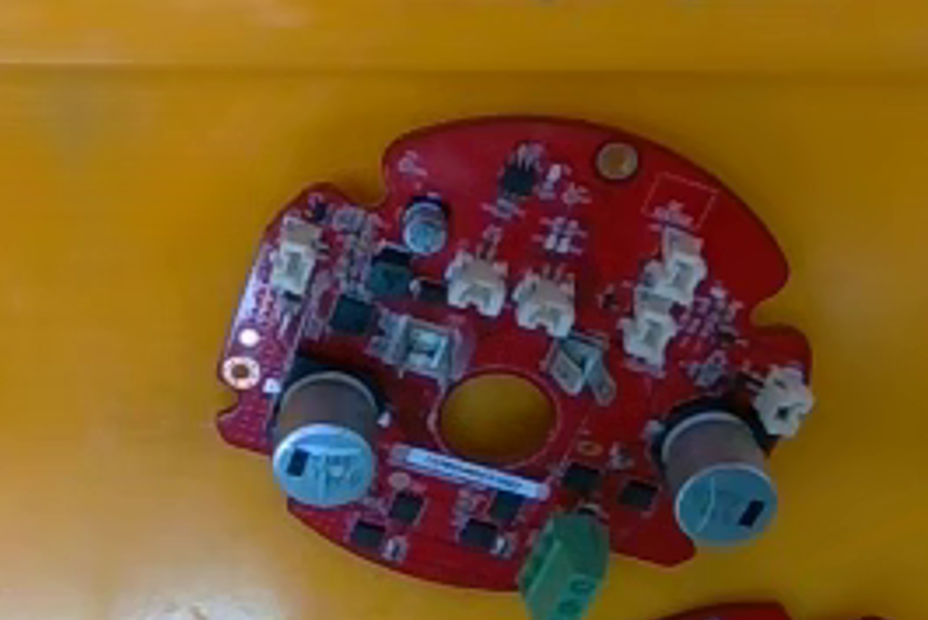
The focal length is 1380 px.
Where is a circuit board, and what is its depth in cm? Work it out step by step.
Pixel: (625, 288)
Opposite edges: (225, 353), (807, 353)
Size in the image = 807 - 225 = 582 px
Physical size ≈ 9.5 cm
Depth = focal length × physical size / size in the image = 1380 × 9.5 / 582 = 22.5 cm
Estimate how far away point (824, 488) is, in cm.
24.1
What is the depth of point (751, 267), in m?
0.216
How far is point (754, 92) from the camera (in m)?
0.215
